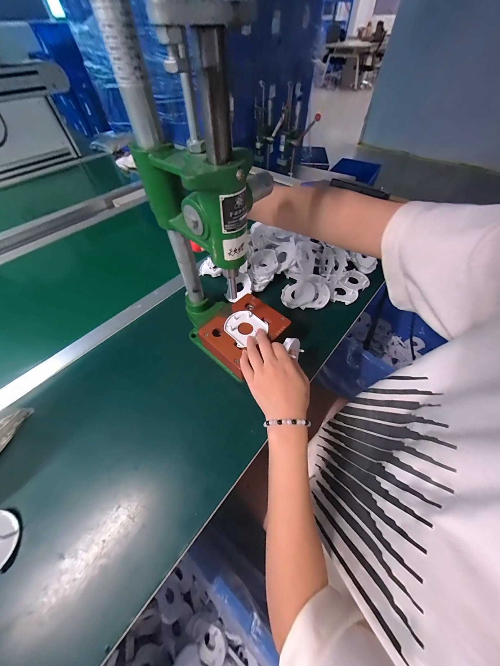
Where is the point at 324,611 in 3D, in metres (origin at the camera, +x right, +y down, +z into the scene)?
(0.069, 0.258, 0.201)

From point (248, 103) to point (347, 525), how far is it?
1.737 meters

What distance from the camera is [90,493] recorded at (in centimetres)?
29.8

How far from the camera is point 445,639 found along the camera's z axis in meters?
0.129

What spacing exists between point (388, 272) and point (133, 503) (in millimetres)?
439

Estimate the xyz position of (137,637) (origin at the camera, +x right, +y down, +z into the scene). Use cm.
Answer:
(-21.9, 59.0, 42.2)

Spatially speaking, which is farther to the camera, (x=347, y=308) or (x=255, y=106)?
(x=255, y=106)

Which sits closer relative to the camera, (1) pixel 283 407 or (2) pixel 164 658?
(1) pixel 283 407

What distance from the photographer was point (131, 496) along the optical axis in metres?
0.290

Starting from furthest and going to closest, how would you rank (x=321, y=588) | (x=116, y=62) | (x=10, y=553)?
(x=10, y=553) > (x=321, y=588) > (x=116, y=62)

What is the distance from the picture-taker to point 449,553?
14.7 cm

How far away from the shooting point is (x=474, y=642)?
0.393 feet

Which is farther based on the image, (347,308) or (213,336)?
(347,308)

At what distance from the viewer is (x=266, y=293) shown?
0.491 metres

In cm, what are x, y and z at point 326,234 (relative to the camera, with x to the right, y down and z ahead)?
(10.8, -13.9, 30.7)

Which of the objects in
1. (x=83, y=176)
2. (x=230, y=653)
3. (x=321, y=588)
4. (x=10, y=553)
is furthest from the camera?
(x=83, y=176)

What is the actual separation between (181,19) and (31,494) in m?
0.490

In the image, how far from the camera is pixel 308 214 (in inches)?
11.92

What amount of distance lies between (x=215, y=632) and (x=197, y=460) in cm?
33.4

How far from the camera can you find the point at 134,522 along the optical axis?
26.6 centimetres

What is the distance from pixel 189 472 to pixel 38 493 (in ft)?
0.643

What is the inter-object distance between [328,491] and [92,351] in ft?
1.590

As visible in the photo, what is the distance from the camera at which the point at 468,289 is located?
0.654 feet
